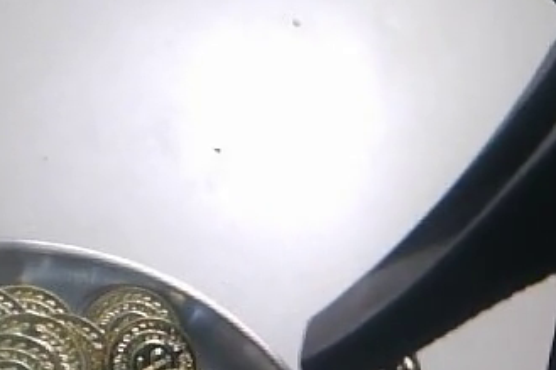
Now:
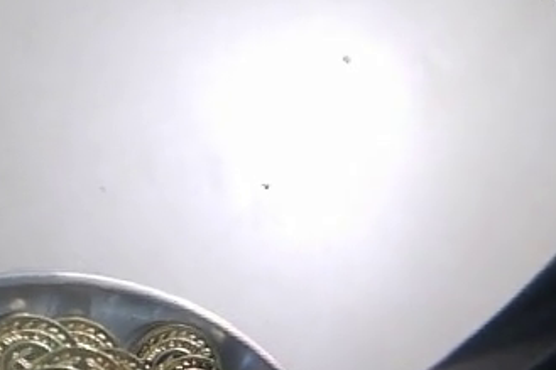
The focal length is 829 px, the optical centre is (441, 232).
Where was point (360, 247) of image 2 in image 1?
[322, 207]
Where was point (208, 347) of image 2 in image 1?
[165, 308]
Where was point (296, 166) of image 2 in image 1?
[249, 129]
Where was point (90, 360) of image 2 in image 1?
[40, 326]
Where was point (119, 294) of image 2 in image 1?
[68, 259]
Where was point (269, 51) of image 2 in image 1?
[214, 16]
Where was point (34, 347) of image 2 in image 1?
out of view
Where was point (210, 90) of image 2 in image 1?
[153, 56]
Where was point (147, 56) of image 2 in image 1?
[85, 24]
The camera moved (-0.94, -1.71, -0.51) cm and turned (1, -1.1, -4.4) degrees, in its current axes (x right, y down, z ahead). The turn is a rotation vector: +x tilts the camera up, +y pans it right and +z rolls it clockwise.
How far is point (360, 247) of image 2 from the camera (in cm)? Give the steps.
In image 1: (322, 207)
Lens distortion: small
Without the rotation = (322, 207) rotated by (-1, 1.1, 4.4) degrees = (340, 213)
Shift in y = 213 - 247 = -34 px
Pixels from centre = 213 - 232 = -19 px
Depth = (focal length * move down - pixels from centre * move ahead) / shift = (829 * (-1.71) - (-19) * (-0.51)) / (-34) = (-1417.59 - 9.69) / (-34) = -1427.28 / (-34) = 42.0 cm
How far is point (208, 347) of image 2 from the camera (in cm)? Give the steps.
In image 1: (165, 308)
Lens distortion: small
Without the rotation = (165, 308) rotated by (-1, 1.1, 4.4) degrees = (177, 301)
Shift in y = 301 - 347 = -46 px
Pixels from centre = 301 - 232 = 69 px
Depth = (focal length * move down - pixels from centre * move ahead) / shift = (829 * (-1.71) - 69 * (-0.51)) / (-46) = (-1417.59 - (-35.19)) / (-46) = -1382.4 / (-46) = 30.1 cm
